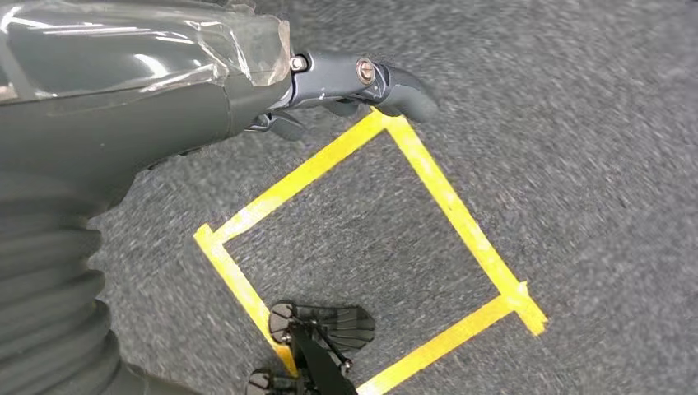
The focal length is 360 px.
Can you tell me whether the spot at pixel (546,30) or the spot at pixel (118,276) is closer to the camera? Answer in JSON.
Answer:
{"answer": "spot at pixel (546,30)"}
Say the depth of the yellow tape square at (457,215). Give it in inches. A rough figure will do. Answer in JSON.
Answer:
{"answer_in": 18}
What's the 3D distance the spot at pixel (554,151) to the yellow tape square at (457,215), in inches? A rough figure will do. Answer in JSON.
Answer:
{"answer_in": 6}
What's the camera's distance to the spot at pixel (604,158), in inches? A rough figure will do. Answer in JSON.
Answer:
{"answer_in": 17}
